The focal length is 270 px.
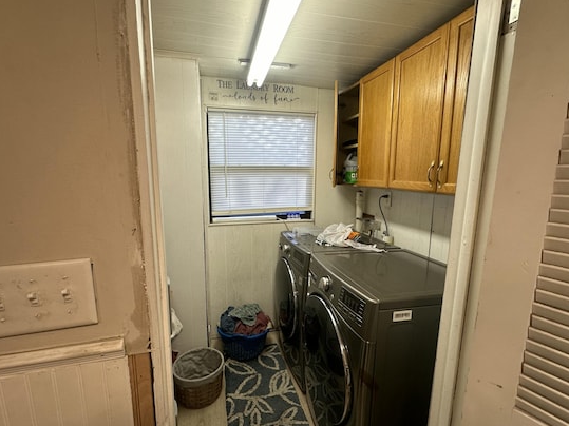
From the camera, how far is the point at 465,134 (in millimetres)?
718

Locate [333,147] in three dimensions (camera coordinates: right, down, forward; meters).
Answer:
(0.45, -0.62, 2.53)

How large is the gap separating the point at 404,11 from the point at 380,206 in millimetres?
1380

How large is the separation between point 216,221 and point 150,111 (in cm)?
190

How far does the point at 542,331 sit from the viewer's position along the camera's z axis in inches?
21.3

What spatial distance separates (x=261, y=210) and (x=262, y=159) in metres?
0.49

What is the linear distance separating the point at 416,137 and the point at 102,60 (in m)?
1.49

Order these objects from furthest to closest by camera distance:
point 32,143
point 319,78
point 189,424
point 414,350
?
point 319,78 > point 189,424 > point 414,350 > point 32,143

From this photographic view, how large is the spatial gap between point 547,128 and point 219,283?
2421 mm

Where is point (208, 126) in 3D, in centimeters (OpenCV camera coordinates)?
(-68, -77, 235)

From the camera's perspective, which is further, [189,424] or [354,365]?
[189,424]

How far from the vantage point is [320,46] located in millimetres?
1735

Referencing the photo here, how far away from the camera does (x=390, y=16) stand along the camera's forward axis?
1417 millimetres

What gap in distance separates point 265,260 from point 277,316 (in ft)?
1.75

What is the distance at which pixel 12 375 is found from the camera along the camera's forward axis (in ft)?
1.71

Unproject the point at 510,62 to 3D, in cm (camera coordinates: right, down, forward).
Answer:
(50, -33, 62)

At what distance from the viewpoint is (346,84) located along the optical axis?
7.98ft

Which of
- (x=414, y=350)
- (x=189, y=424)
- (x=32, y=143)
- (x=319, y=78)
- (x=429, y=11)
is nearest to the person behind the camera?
(x=32, y=143)

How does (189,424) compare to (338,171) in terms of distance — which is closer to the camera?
(189,424)

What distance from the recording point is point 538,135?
0.53 meters

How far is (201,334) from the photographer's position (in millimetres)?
2140

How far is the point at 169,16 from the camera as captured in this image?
140 centimetres

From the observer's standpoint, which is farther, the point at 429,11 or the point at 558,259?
the point at 429,11
